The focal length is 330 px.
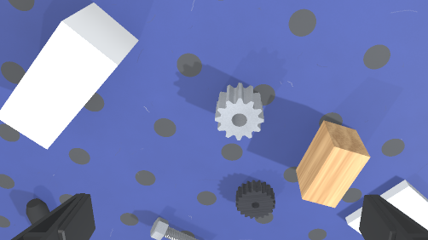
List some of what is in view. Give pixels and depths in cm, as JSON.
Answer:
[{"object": "bolt", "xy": [178, 237], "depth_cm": 29.0}, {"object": "block", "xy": [331, 164], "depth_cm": 21.2}, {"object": "plug", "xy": [35, 210], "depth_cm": 28.0}, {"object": "gear", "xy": [241, 105], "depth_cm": 20.4}]

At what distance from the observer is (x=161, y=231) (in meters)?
0.283

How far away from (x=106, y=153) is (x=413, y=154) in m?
0.233

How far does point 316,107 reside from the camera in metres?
0.226

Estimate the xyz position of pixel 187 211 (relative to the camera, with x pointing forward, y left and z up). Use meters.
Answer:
(0.288, 0.023, -0.079)

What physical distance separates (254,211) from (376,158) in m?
0.102

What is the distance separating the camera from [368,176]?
0.835 feet

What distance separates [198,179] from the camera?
268 millimetres

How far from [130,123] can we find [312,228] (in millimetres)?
180

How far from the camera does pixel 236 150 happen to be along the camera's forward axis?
250mm

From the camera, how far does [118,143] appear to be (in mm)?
254

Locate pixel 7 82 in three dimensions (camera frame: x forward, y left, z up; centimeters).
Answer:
(23.3, 14.1, 2.6)

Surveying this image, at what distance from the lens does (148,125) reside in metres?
0.244

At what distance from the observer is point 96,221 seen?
0.302m
